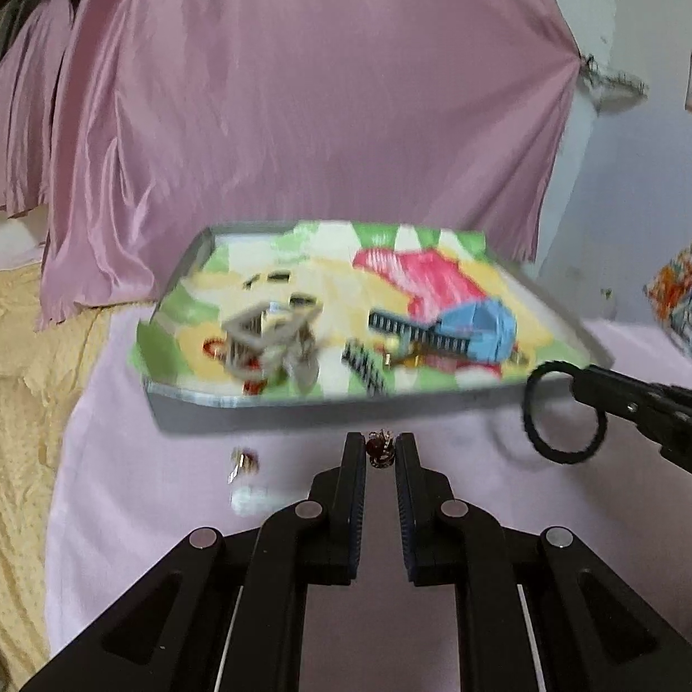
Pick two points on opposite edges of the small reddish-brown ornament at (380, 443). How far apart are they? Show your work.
True size ≈ 1.5 cm
Edges: (380, 430), (380, 468)
Size in the image = 468 − 430 = 38 px
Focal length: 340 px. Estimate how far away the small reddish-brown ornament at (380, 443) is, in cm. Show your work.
Depth = focal length × true size / size in the image = 340 × 1.5 / 38 = 13.4 cm
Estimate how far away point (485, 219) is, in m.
1.050
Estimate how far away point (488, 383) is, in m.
0.197
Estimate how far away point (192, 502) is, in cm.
13.7
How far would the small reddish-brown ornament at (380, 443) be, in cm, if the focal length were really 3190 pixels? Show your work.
Depth = focal length × true size / size in the image = 3190 × 1.5 / 38 = 125.9 cm
